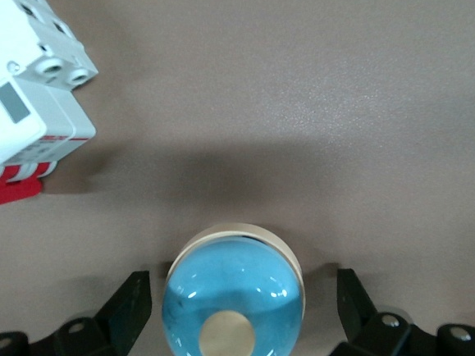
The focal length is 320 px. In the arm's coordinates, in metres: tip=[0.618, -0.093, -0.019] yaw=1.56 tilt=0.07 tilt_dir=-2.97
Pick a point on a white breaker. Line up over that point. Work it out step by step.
White breaker: pixel (44, 62)
Going straight down, the gripper lands at: (243, 275)
Gap right in the image ≈ -0.069 m
Gap up in the image ≈ 0.099 m
Image right, in the arm's axes = (cos(yaw), sin(yaw)) = (cos(1.56), sin(1.56)) = (0.011, 1.000)
Image up, in the arm's axes = (-sin(yaw), cos(yaw)) = (-1.000, 0.011)
Move = gap right · image right + gap up · image up = -0.069 · (0.011, 1.000) + 0.099 · (-1.000, 0.011) = (-0.100, -0.068) m
New position = tip + move = (0.618, -0.093) + (-0.100, -0.068) = (0.518, -0.161) m
Length of the move = √((-0.100)² + (-0.068)²) = 0.121 m
Lined up already (within 0.02 m)? 0.121 ≥ 0.02, so no
